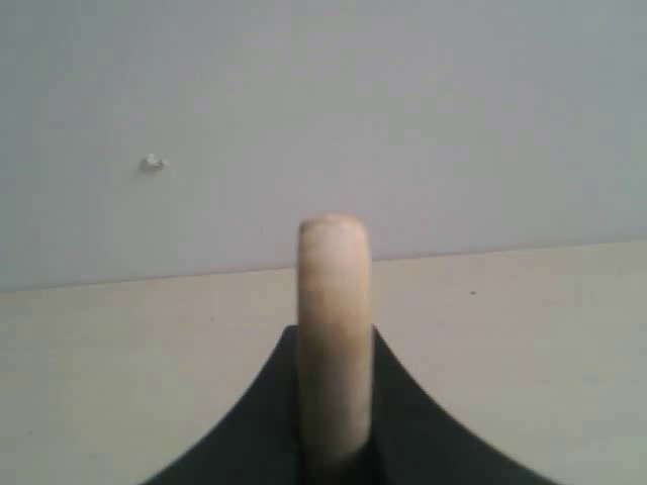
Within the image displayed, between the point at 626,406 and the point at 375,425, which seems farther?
the point at 626,406

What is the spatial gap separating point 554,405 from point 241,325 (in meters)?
0.248

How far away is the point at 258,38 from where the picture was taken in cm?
40.1

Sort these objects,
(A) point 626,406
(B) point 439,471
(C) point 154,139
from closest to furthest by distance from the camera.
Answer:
(B) point 439,471 < (A) point 626,406 < (C) point 154,139

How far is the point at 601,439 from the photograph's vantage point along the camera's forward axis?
28.2 cm

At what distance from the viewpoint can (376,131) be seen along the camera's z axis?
42.5 centimetres

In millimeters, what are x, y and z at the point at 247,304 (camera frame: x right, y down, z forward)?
(-69, 75, 459)

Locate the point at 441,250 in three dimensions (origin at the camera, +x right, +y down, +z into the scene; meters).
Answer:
(0.112, 0.025, 0.471)

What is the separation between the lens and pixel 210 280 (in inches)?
20.06

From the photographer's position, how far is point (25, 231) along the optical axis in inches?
20.69

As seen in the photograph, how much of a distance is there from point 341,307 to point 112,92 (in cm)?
42.5

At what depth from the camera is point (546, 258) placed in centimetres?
44.0

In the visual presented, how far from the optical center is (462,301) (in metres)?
0.408

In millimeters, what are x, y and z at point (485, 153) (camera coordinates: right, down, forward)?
(138, -59, 422)

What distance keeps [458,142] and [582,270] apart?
14.7cm

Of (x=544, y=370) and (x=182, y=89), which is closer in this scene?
(x=544, y=370)

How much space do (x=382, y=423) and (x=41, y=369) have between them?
0.442 meters

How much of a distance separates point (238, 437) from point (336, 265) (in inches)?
1.14

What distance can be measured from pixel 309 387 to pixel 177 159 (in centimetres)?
41.3

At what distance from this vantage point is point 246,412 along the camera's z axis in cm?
8.0

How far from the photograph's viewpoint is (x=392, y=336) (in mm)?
385

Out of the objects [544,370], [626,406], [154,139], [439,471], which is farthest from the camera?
[154,139]

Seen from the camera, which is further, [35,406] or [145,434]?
[35,406]
